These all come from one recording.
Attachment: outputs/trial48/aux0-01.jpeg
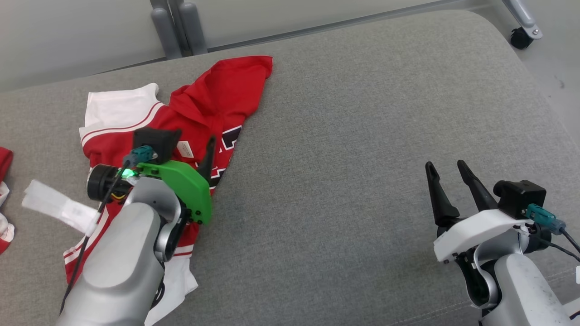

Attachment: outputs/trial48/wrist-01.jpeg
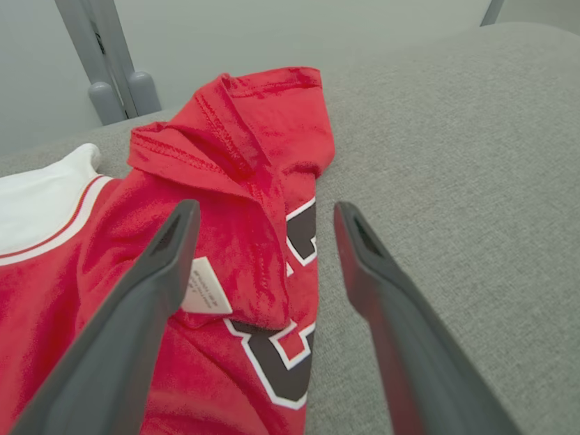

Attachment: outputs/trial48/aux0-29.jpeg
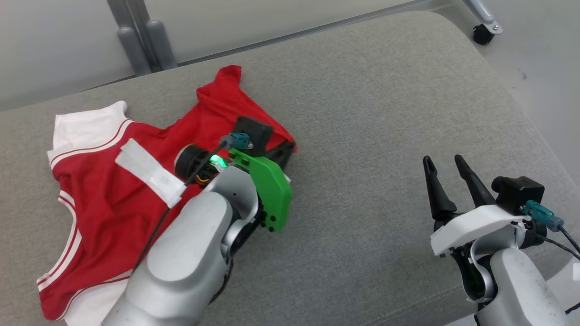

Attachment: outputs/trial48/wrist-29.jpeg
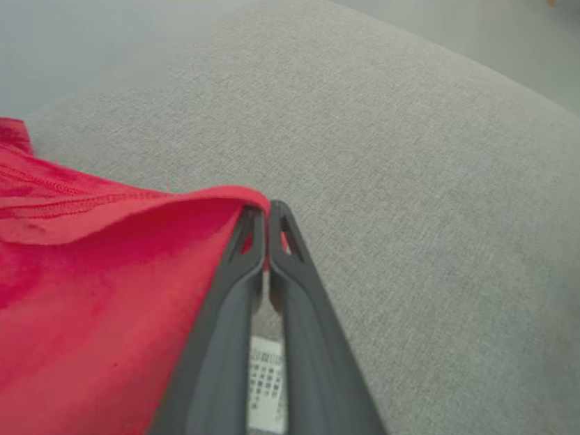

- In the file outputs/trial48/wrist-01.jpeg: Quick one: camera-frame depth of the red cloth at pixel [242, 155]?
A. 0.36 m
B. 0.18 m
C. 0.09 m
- B
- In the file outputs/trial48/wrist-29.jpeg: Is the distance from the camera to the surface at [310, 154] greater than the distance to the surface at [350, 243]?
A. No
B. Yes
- B
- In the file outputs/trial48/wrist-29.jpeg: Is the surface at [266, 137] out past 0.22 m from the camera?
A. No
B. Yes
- B
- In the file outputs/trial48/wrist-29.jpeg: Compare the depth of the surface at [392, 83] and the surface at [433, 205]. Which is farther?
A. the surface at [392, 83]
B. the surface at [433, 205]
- A
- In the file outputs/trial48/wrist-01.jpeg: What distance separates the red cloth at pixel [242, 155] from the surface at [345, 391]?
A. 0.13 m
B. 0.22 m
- A
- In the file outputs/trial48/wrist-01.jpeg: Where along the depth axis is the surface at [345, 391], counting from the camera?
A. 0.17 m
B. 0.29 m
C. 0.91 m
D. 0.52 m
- A
